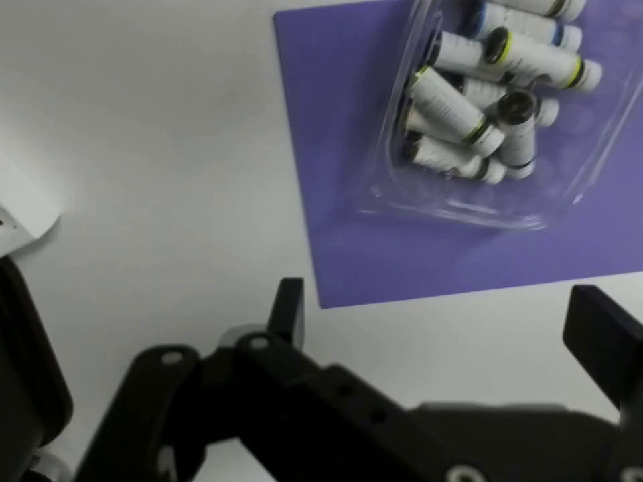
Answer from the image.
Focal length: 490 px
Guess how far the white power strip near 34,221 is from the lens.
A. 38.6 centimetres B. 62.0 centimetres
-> A
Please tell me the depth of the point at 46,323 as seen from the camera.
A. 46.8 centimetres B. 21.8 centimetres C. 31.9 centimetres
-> A
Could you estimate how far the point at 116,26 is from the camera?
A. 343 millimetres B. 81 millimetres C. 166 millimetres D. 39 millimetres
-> A
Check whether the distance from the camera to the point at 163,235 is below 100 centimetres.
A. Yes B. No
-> A
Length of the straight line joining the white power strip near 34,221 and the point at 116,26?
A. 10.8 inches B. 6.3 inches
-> B
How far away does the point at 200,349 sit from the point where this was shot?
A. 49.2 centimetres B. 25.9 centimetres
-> A
